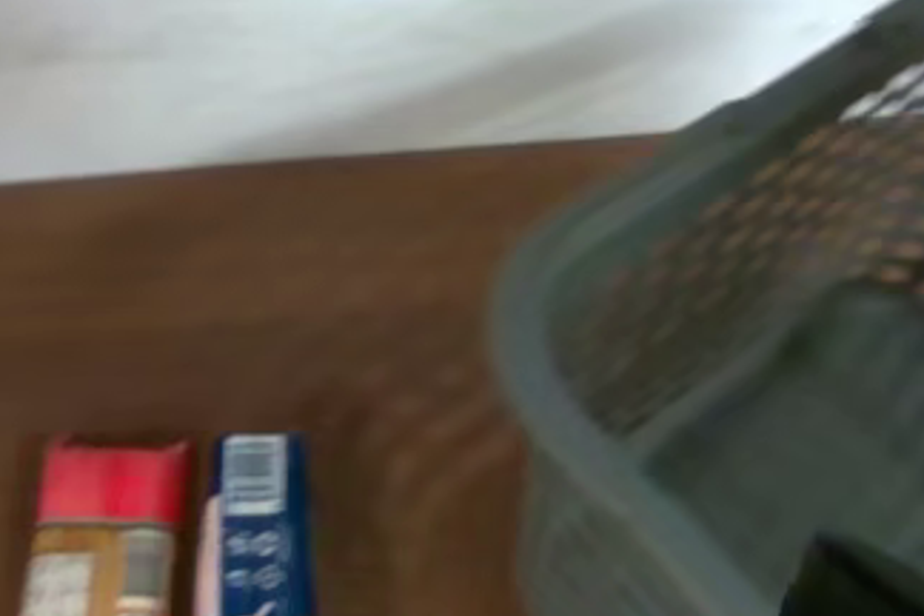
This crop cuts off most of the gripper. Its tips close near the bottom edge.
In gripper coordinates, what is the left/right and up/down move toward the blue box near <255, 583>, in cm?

It's 4.2 cm to the left and 28.2 cm down in the gripper's frame.

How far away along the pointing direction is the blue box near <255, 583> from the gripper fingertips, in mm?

280 mm ahead.

